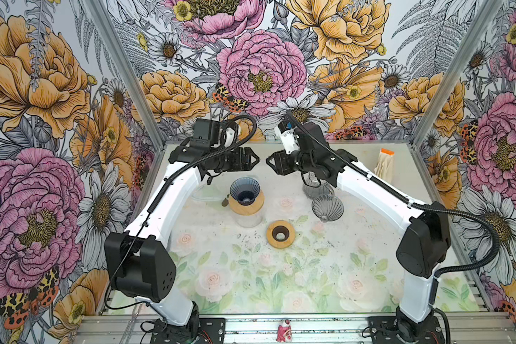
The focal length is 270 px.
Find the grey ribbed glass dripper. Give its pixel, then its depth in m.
(328, 208), 0.976 m
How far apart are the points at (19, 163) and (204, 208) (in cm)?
54.8
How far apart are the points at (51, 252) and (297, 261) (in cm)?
67.5
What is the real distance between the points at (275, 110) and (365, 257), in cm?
67.4
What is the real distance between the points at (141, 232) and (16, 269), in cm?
37.5
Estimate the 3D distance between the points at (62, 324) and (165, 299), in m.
0.42
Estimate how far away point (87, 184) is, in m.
0.80
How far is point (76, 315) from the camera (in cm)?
75.4
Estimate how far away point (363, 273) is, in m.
0.86
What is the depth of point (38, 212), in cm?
63.5
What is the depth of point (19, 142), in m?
0.59
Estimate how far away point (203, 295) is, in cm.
82.0
